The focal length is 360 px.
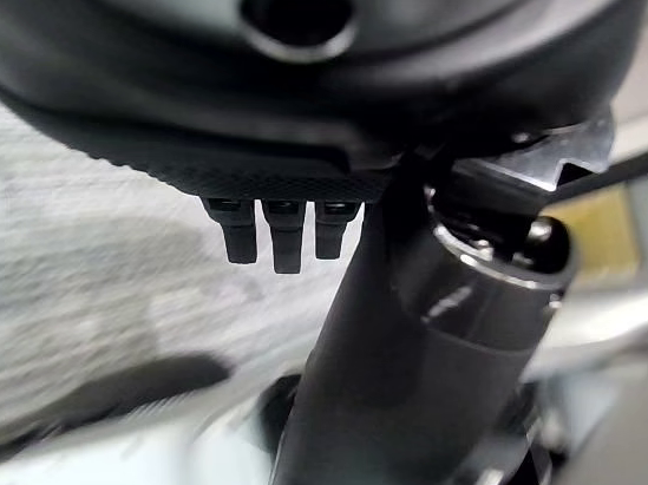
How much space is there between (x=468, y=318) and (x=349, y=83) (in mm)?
41

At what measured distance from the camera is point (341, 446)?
0.079m

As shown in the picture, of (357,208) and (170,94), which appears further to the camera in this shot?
(357,208)

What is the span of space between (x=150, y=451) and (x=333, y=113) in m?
0.196

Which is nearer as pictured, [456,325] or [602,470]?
[456,325]

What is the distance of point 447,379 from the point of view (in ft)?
0.210

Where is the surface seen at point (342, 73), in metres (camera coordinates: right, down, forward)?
(0.002, -0.022, 0.048)

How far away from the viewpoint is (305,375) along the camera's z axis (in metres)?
0.087

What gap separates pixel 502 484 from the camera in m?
0.132

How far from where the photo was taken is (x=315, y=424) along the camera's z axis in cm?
8.2

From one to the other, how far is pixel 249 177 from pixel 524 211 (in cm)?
5.1

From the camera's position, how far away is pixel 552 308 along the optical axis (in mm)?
59

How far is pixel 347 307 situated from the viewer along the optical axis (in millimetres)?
72

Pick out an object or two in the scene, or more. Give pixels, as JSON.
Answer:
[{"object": "carpet", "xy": [46, 267]}]

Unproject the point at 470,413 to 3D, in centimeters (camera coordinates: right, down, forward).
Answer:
(2.8, 3.3, 6.7)

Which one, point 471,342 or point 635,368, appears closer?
point 471,342

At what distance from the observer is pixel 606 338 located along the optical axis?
177mm

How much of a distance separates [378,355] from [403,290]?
0.015 m
